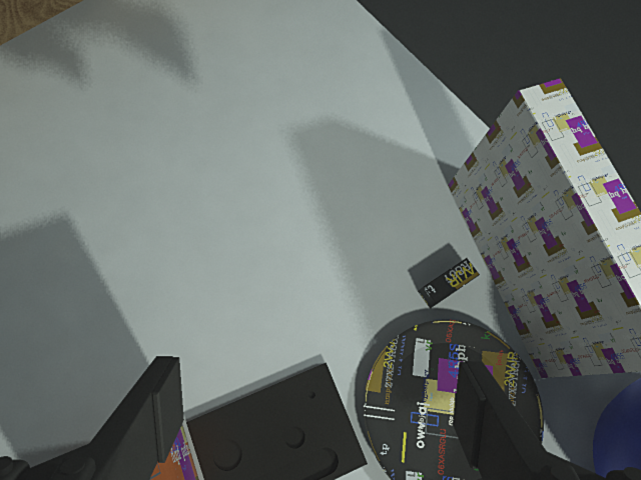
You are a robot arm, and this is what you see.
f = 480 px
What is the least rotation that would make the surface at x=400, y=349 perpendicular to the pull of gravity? 25 degrees
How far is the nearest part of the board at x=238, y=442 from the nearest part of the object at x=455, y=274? 11.6cm
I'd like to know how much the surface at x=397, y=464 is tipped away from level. 24 degrees
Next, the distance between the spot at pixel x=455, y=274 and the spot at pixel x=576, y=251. 12.8cm
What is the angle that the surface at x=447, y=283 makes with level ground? 0 degrees
